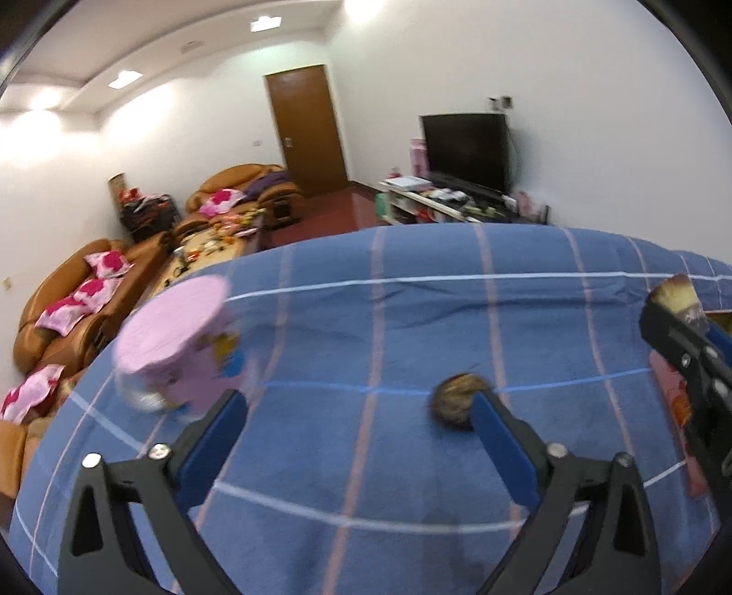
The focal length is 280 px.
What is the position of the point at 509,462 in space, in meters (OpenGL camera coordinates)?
(0.049, -0.048, -0.071)

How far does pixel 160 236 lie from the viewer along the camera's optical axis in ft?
8.28

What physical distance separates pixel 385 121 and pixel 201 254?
7.185 ft

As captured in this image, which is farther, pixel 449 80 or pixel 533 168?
pixel 449 80

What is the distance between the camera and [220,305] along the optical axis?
16.3 cm

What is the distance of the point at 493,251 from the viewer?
0.21m

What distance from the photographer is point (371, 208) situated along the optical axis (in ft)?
10.18

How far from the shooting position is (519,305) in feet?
0.64

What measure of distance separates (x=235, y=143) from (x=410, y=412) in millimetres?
4205

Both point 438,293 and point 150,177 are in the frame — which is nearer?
point 438,293

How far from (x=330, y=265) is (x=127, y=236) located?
4094 mm

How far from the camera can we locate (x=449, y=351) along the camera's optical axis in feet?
0.65

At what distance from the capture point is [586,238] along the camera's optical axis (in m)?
0.19

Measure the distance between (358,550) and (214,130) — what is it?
4332 millimetres

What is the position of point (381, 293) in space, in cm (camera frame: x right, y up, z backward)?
(1.9, 1.6, -22.7)

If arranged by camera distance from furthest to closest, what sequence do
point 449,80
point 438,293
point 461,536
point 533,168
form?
1. point 449,80
2. point 533,168
3. point 438,293
4. point 461,536

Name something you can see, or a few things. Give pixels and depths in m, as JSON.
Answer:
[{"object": "brown round fruit", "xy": [455, 401], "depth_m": 0.151}]

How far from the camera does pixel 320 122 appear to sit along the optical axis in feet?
11.10
